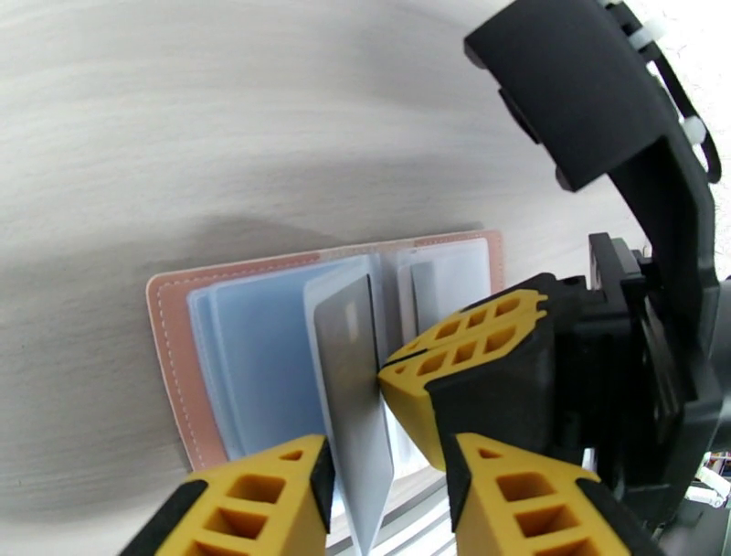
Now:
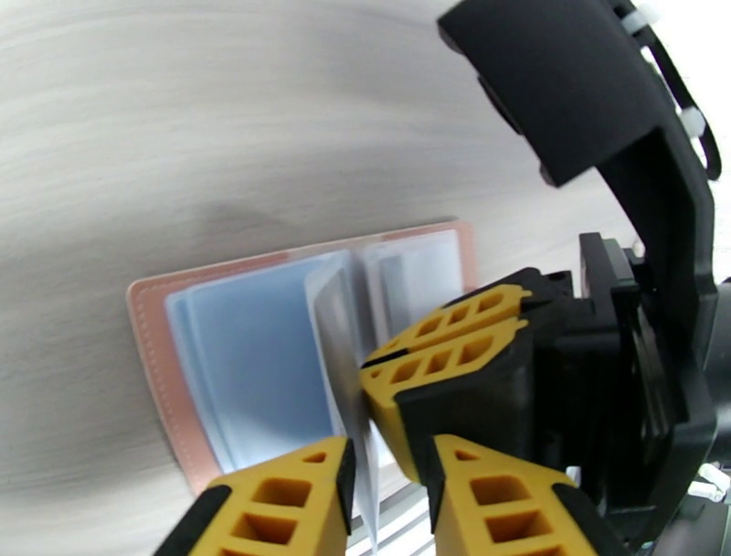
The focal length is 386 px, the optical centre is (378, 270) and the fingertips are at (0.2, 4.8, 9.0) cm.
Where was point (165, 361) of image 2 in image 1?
[184, 361]
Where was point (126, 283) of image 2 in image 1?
[147, 277]
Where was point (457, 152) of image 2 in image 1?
[483, 159]
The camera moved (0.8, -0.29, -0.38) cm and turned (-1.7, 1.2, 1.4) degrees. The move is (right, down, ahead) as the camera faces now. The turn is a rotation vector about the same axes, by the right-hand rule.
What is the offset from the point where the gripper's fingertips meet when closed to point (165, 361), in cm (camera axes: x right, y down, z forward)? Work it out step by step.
In image 1: (184, 361)
Lens distortion: too large to triangulate
Depth ≈ 10.6 cm
Right of the camera ≈ -6.9 cm
Down from the camera ≈ 2.9 cm
From the fingertips = (right, down, depth) − fingertips = (-6.9, 2.9, 10.6) − (0.2, 4.8, 9.0) = (-7.1, -1.9, 1.6) cm
Between the fingers? no
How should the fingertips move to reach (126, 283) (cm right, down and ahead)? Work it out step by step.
In image 1: (147, 277)
Lens distortion: small
Without the rotation = (147, 277) rotated by (1.7, -1.2, -1.4) degrees = (136, 271)
Disparity in y = 271 − 283 = -12 px
Pixels from centre = 271 − 270 = 1 px
Depth = (focal length × move down − pixels from centre × move ahead) ÷ disparity = (386 × (-0.29) − 1 × (-0.38)) ÷ (-12) = (-111.94 − (-0.38)) ÷ (-12) = -111.56 ÷ (-12) = 9.3 cm
Right of the camera ≈ -7.4 cm
Down from the camera ≈ 0.4 cm
From the fingertips = (right, down, depth) − fingertips = (-7.4, 0.4, 9.3) − (0.2, 4.8, 9.0) = (-7.6, -4.4, 0.3) cm
Between the fingers? no
